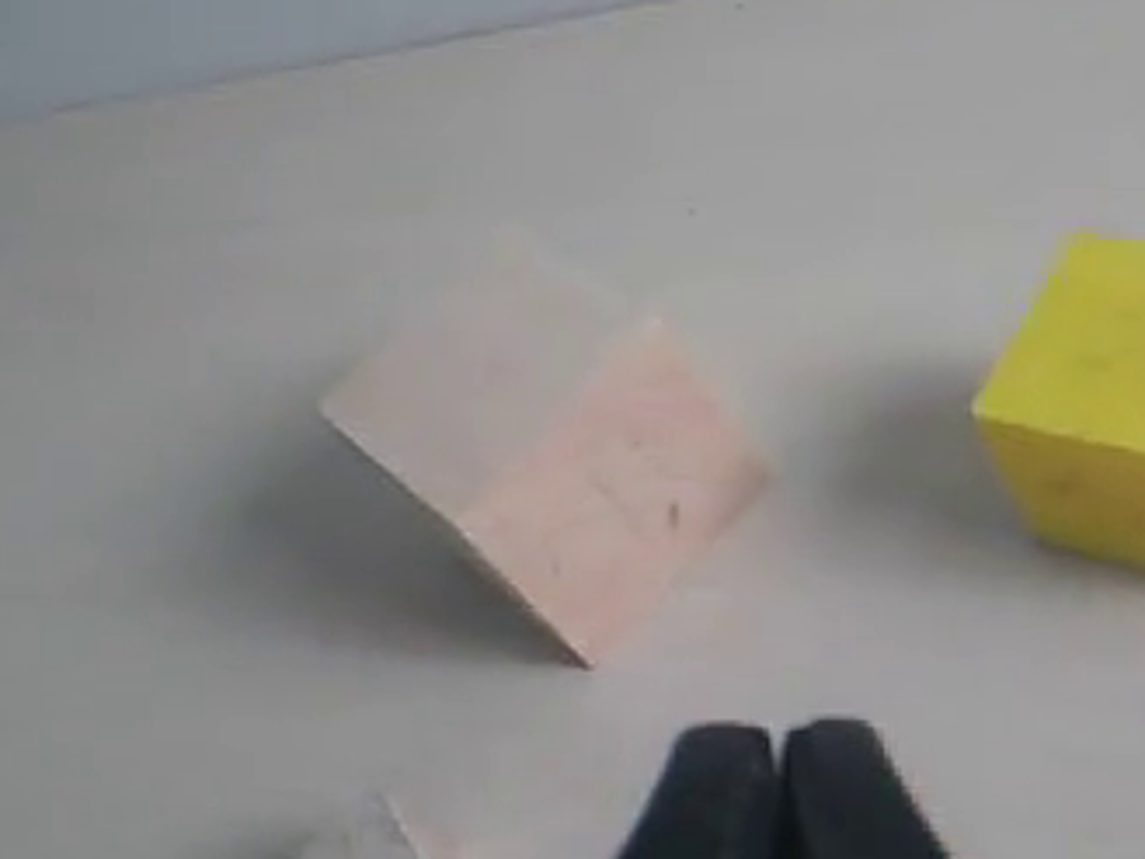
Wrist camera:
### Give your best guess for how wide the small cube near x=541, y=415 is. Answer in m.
0.105

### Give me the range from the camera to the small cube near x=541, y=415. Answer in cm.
46.1

